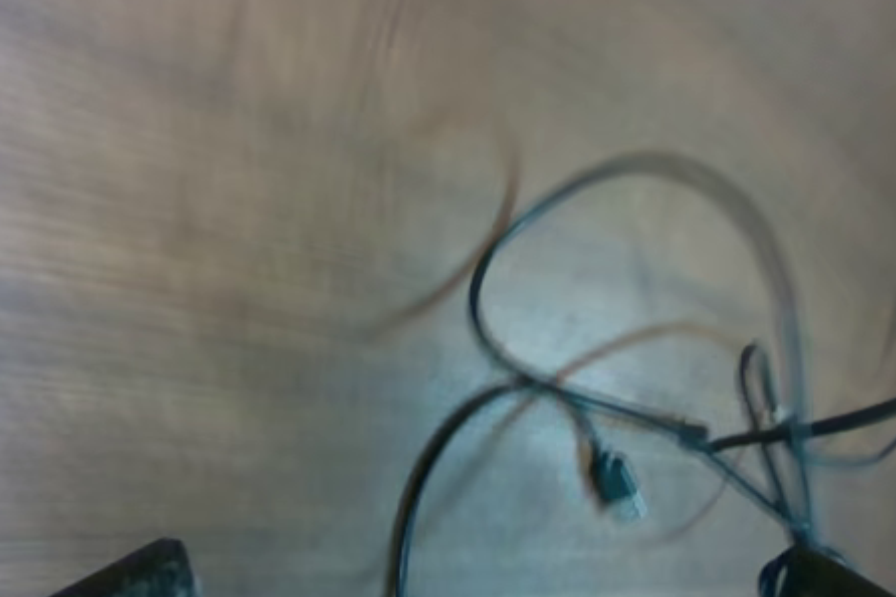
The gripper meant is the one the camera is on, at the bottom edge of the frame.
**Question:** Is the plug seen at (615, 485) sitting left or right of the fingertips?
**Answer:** right

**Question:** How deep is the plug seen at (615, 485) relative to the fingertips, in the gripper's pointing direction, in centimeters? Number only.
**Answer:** 14.4

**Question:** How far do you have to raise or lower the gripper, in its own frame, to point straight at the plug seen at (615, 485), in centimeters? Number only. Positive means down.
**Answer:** 9.6

